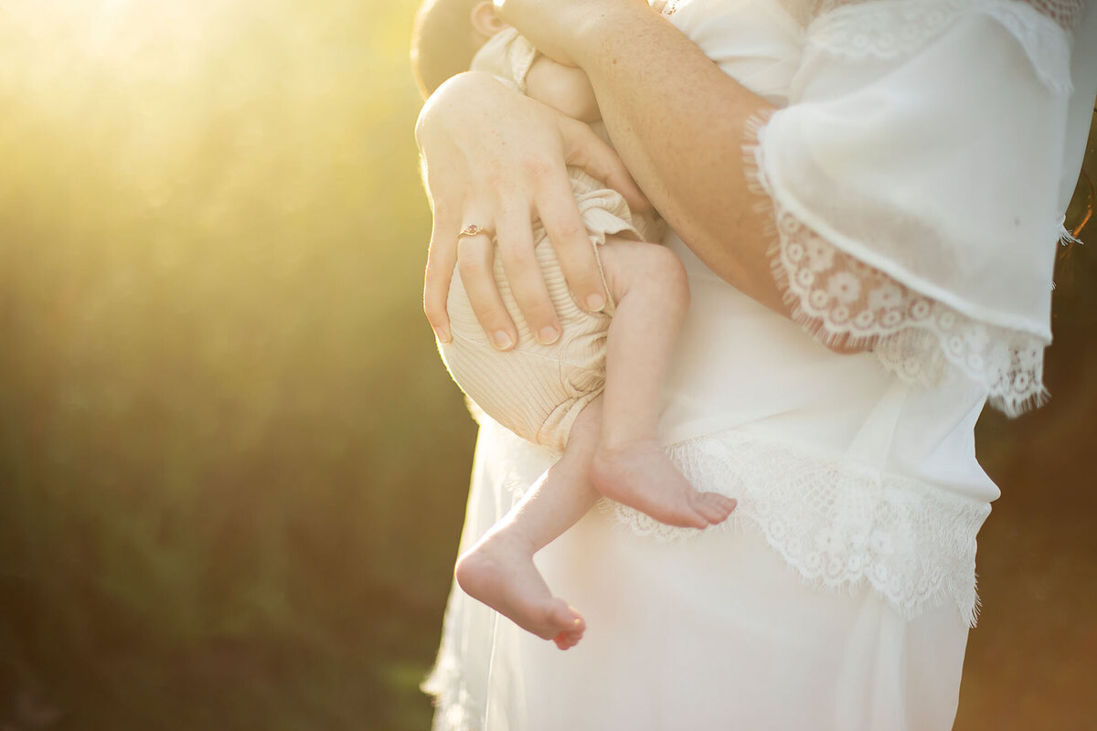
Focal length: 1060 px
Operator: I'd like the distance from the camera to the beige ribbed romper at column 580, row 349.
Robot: 24.0 in.
